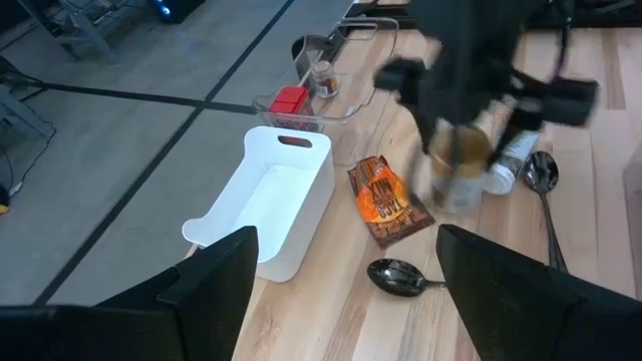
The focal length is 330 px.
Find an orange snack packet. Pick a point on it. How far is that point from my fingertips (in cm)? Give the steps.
Where the fingertips would meet: at (353, 240), depth ≈ 11.0 cm
Orange snack packet: at (395, 215), depth ≈ 43.7 cm
Forward = object depth − fingertip depth = 43.7 − 11.0 = 32.7 cm
Right of the fingertips ≈ 8.8 cm
Down from the fingertips ≈ 2.3 cm
Straight-line distance = √(forward² + right² + down²) = √(32.7² + 8.8² + 2.3²) = 33.9 cm
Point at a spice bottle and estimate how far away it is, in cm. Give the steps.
Location: (324, 76)
Opposite edges: (320, 61), (330, 96)
Size in pixels = √((330 − 320)² + (96 − 61)²) = 36 px
Real size ≈ 6.6 cm
Depth = focal length × real size ÷ size in pixels = 330 × 6.6 ÷ 36 = 60.5 cm
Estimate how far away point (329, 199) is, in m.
0.476
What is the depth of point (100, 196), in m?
1.982
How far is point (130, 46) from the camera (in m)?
3.238
